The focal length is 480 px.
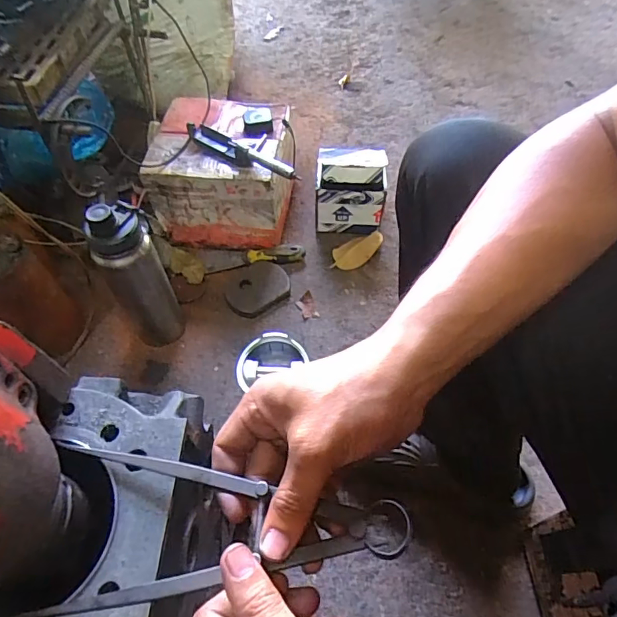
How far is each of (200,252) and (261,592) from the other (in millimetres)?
709

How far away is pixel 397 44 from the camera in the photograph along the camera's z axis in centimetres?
128.5

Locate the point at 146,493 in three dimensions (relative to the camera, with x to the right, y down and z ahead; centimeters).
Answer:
(-9.8, 11.2, 29.1)

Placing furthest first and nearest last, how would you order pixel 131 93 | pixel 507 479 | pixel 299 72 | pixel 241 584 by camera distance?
pixel 299 72 → pixel 131 93 → pixel 507 479 → pixel 241 584

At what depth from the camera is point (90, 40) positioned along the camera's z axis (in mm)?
733

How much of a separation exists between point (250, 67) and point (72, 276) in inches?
28.96

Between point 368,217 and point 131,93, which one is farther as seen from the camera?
point 131,93

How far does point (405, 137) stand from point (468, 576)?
0.861 m

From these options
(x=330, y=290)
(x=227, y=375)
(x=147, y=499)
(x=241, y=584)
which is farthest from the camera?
(x=330, y=290)

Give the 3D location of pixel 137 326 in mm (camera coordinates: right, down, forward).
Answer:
(-283, 30, 791)

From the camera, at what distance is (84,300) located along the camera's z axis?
83.8cm

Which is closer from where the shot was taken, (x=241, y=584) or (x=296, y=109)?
(x=241, y=584)

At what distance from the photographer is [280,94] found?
3.904 feet

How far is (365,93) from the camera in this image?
3.849 feet

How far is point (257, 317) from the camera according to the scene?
81.0 centimetres

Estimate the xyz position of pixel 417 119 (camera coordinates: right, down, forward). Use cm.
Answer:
(25.5, -44.3, 111.9)

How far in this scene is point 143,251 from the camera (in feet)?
2.113

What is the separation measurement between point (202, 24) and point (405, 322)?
1.004 m

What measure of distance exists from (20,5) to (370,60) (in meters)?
0.873

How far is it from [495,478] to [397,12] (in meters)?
1.297

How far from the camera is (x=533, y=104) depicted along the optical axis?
3.731 ft

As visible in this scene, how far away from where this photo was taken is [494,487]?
0.629 m

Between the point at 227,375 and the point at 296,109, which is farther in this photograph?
the point at 296,109
